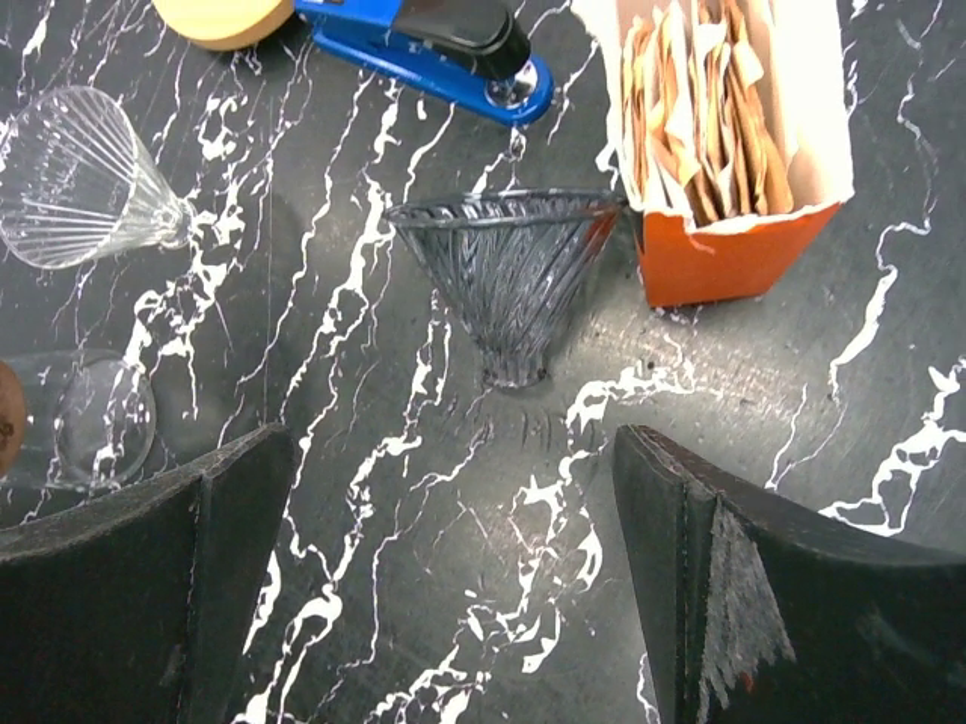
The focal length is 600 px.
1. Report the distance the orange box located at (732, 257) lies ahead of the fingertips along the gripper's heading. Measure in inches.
2.7 inches
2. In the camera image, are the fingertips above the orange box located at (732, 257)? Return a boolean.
false
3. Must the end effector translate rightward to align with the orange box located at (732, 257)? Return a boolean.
true
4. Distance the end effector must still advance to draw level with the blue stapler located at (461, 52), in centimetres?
20.1 centimetres
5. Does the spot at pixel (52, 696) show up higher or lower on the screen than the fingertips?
lower
